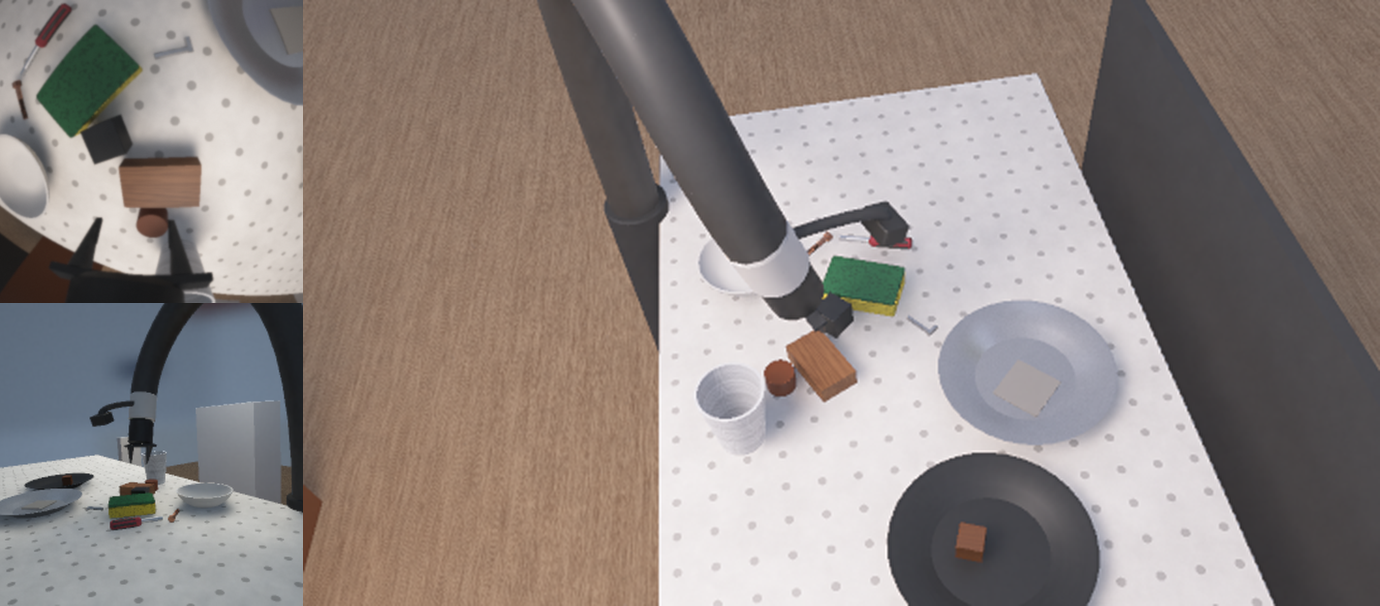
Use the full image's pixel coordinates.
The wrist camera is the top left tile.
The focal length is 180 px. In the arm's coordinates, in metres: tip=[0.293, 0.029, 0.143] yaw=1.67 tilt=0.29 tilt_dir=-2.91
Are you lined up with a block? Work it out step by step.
Block: pixel (160, 182)
Going straight down, the gripper lands at: (144, 183)
Gap right in the image ≈ 0.017 m
Gap up in the image ≈ 0.002 m
Image right, in the arm's axes = (cos(yaw), sin(yaw)) = (cos(1.67), sin(1.67)) = (-0.099, 0.995)
Image up, in the arm's axes = (-sin(yaw), cos(yaw)) = (-0.995, -0.099)
Move = gap right × image right + gap up × image up = 0.017 × (-0.099, 0.995) + 0.002 × (-0.995, -0.099) = (-0.004, 0.017) m
Goal = tip + move = (0.293, 0.029) + (-0.004, 0.017) = (0.289, 0.046) m
Distance to move = √((-0.004)² + 0.017²) = 0.017 m
Lined up (within 0.02 m)? 0.017 < 0.02, so yes
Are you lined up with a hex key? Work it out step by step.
Hex key: pixel (176, 51)
Going straight down, the gripper lands at: (144, 183)
Gap right in the image ≈ 0.032 m
Gap up in the image ≈ 0.130 m
Image right, in the arm's axes = (cos(yaw), sin(yaw)) = (cos(1.67), sin(1.67)) = (-0.099, 0.995)
Image up, in the arm's axes = (-sin(yaw), cos(yaw)) = (-0.995, -0.099)
Move = gap right × image right + gap up × image up = 0.032 × (-0.099, 0.995) + 0.130 × (-0.995, -0.099) = (-0.133, 0.019) m
Goal = tip + move = (0.293, 0.029) + (-0.133, 0.019) = (0.160, 0.048) m
Distance to move = √((-0.133)² + 0.019²) = 0.134 m
Lined up (within 0.02 m)? 0.134 ≥ 0.02, so no
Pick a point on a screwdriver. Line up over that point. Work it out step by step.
Screwdriver: pixel (48, 33)
Going straight down, the gripper lands at: (144, 183)
Gap right in the image ≈ -0.107 m
Gap up in the image ≈ 0.164 m
Image right, in the arm's axes = (cos(yaw), sin(yaw)) = (cos(1.67), sin(1.67)) = (-0.099, 0.995)
Image up, in the arm's axes = (-sin(yaw), cos(yaw)) = (-0.995, -0.099)
Move = gap right × image right + gap up × image up = -0.107 × (-0.099, 0.995) + 0.164 × (-0.995, -0.099) = (-0.153, -0.123) m
Goal = tip + move = (0.293, 0.029) + (-0.153, -0.123) = (0.140, -0.094) m
Distance to move = √((-0.153)² + (-0.123)²) = 0.196 m
Lined up already (within 0.02 m)? 0.196 ≥ 0.02, so no
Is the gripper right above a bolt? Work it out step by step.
Bolt: pixel (21, 98)
Going straight down, the gripper lands at: (144, 183)
Gap right in the image ≈ -0.156 m
Gap up in the image ≈ 0.094 m
Image right, in the arm's axes = (cos(yaw), sin(yaw)) = (cos(1.67), sin(1.67)) = (-0.099, 0.995)
Image up, in the arm's axes = (-sin(yaw), cos(yaw)) = (-0.995, -0.099)
Move = gap right × image right + gap up × image up = -0.156 × (-0.099, 0.995) + 0.094 × (-0.995, -0.099) = (-0.078, -0.165) m
Goal = tip + move = (0.293, 0.029) + (-0.078, -0.165) = (0.215, -0.136) m
Distance to move = √((-0.078)² + (-0.165)²) = 0.183 m
Lined up (within 0.02 m)? 0.183 ≥ 0.02, so no
